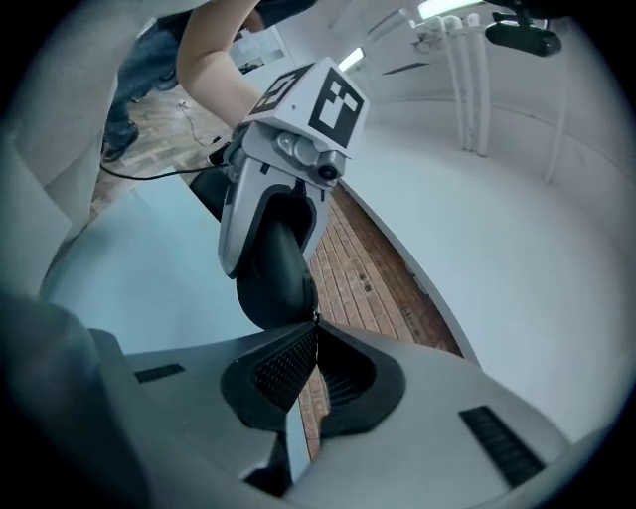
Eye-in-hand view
[request] distance camera the spot at pixel (237,201)
Measure in inches. Tell me briefly.
[reply] Roughly 4.4 inches.
[request] Please tell me the depth of the spot at pixel (347,208) as seen from the camera. Measure in inches. Answer in a sentence.
[reply] I'd estimate 47.1 inches.
[request] Who is nearer to the camera, the spot at pixel (452,222) or the spot at pixel (298,177)? Tell me briefly.
[reply] Looks like the spot at pixel (298,177).
[request] Taking depth into account, what's the distance between the spot at pixel (419,299) and the spot at pixel (398,204) (inches)? Tell me briefly.
[reply] Straight line: 22.8 inches.
[request] Would you say the spot at pixel (419,299) is behind the spot at pixel (397,173), depth-wise, from the camera's view?
[reply] No
[request] Tell me how far into the scene the spot at pixel (398,204) sits, measured from the camera. Measure in inches. Answer in a sentence.
[reply] That's 33.8 inches.
[request] how far is the spot at pixel (237,201) from the spot at pixel (347,208) in real life
Measure in inches. Tell me briefly.
[reply] Close to 45.8 inches.
[request] Measure the spot at pixel (298,177) to the spot at pixel (452,222), straight line. Measure in inches. Tell me briefly.
[reply] Looks like 35.1 inches.
